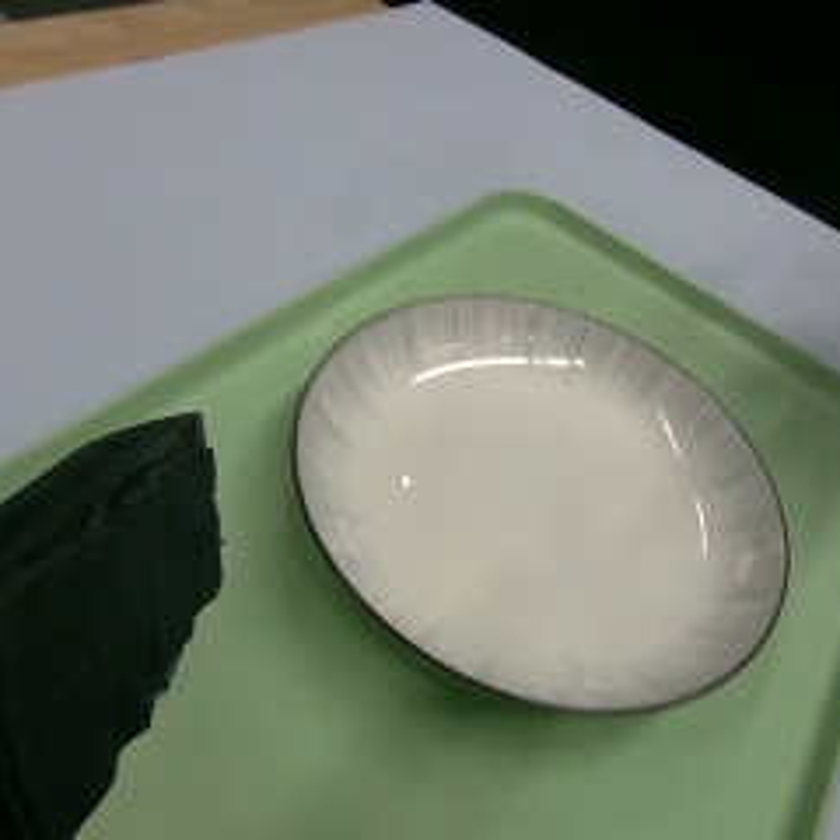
the plate at pixel (537, 495) physical width	17.7 cm
deeper of the plate at pixel (537, 495) and the tray	the plate
distance the plate at pixel (537, 495) to the tray at pixel (320, 740)	12.4 cm
